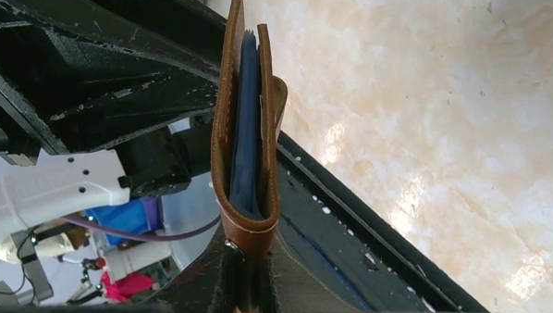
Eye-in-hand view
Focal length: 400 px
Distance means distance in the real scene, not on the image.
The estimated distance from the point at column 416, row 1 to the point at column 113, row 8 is 0.183 metres.
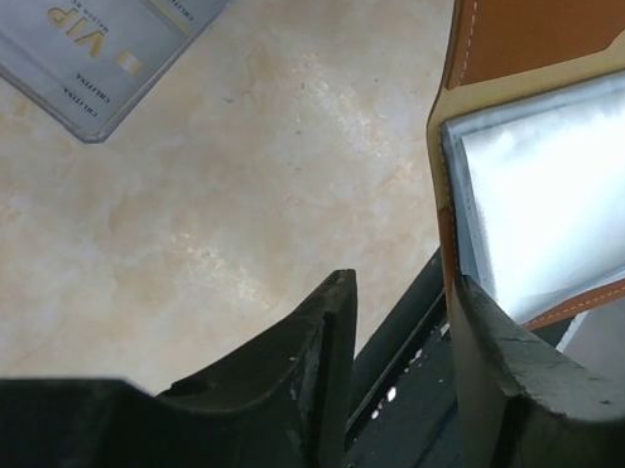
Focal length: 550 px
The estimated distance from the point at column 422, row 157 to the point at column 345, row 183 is 0.062 metres.
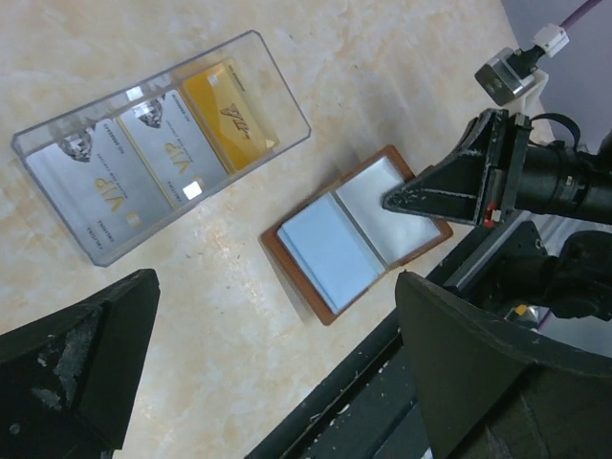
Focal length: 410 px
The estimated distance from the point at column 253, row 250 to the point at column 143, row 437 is 0.177 metres.
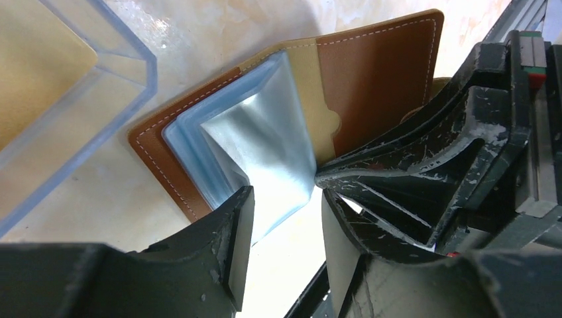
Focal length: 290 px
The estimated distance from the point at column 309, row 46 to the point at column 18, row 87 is 0.114 metres.
